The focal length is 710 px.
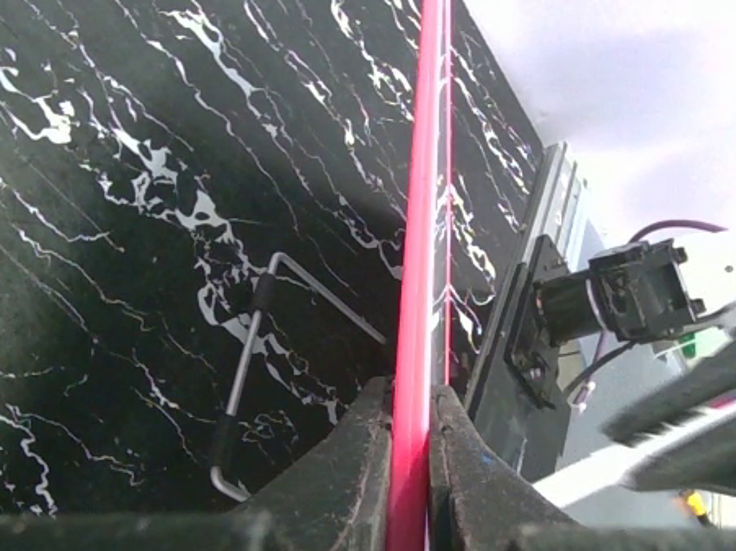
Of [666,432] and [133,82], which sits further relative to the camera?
[133,82]

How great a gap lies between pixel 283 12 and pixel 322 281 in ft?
0.630

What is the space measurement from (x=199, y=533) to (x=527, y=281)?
0.648 meters

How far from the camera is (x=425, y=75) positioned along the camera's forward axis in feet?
0.586

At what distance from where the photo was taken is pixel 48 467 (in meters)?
0.280

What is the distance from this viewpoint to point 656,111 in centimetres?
81.5

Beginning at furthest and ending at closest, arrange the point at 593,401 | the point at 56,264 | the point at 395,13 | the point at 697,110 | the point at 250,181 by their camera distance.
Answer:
the point at 697,110
the point at 593,401
the point at 395,13
the point at 250,181
the point at 56,264

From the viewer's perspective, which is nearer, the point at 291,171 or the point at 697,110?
the point at 291,171

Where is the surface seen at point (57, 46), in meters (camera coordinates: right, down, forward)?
(-0.144, -0.107, 0.344)

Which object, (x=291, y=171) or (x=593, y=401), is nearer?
(x=291, y=171)

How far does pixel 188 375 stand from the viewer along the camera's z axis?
1.127 ft

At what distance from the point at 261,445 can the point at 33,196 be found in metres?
0.159

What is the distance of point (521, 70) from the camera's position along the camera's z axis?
832 mm

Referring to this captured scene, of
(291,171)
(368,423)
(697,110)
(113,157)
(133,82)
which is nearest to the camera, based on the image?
(368,423)

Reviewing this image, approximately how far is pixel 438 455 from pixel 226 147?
0.339m

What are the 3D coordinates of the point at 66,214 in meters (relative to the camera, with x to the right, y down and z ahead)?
(-0.131, -0.026, 0.320)

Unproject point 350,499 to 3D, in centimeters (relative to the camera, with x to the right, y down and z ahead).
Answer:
(-0.2, 2.6, 8.2)

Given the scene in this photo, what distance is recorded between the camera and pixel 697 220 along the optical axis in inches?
34.91

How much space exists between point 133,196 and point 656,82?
0.651 m

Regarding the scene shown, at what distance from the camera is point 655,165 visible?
0.858m

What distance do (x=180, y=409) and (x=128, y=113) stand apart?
0.150m

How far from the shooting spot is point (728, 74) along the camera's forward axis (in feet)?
2.499

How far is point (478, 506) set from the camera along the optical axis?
0.080 metres
